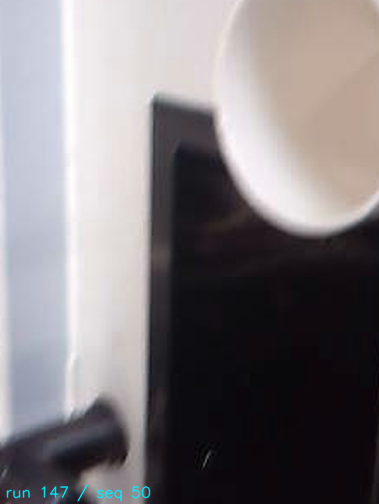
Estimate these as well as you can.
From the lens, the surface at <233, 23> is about 25.2 cm away.
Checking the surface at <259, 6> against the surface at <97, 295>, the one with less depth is the surface at <259, 6>.
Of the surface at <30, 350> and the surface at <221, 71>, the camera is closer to the surface at <221, 71>.
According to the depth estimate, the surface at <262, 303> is 50.6 cm from the camera.
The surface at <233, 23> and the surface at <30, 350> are 39.0 cm apart.
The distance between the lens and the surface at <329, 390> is 56.9 cm.
